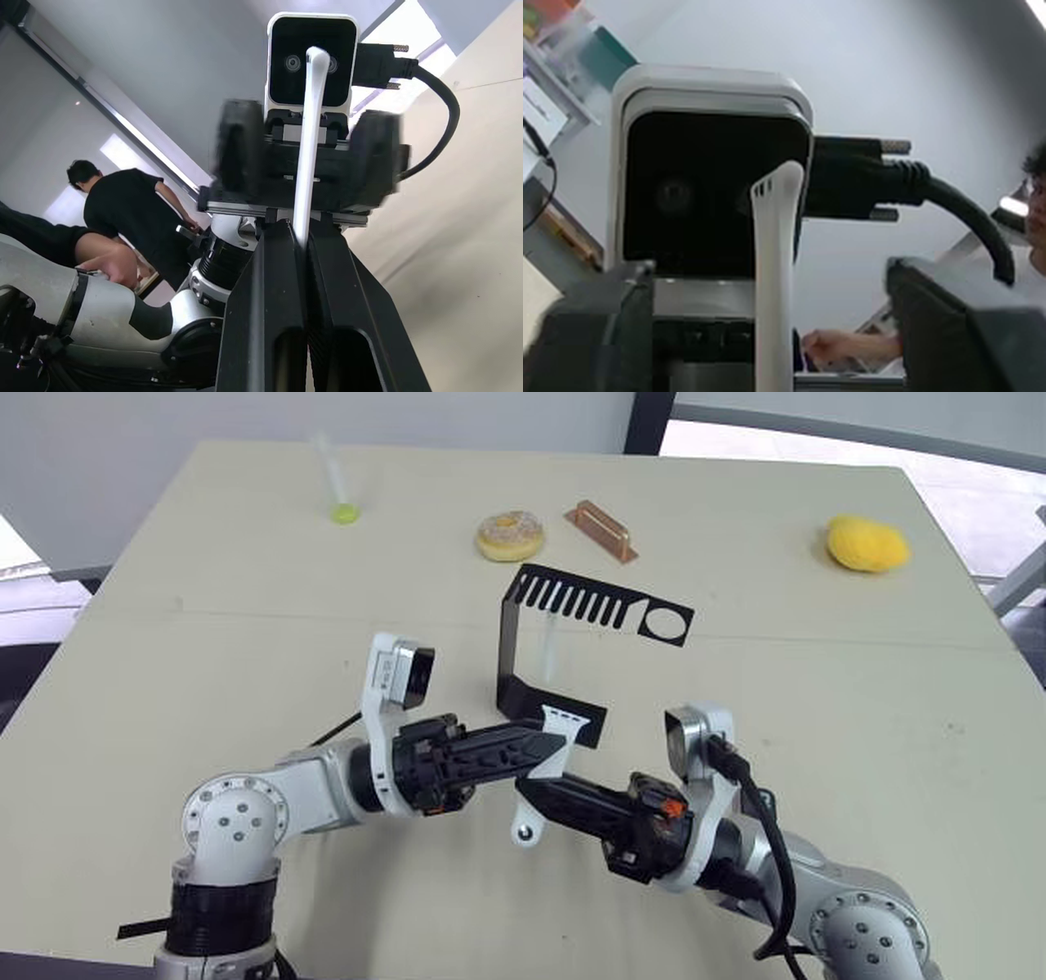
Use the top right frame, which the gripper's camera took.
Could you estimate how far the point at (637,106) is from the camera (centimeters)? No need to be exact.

17 centimeters.

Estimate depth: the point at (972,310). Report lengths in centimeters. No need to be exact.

8 centimeters.

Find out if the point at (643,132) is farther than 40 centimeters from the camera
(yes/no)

No.

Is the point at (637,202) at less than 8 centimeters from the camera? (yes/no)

No.

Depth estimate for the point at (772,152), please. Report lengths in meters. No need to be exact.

0.17 meters.

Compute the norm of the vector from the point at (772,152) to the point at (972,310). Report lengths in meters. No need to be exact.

0.10 meters.

